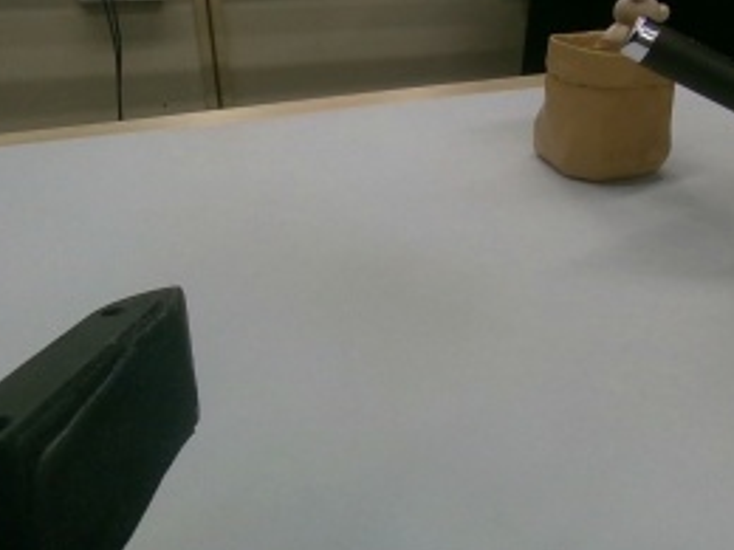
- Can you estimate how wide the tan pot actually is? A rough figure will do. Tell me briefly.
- Approximately 0.07 m.
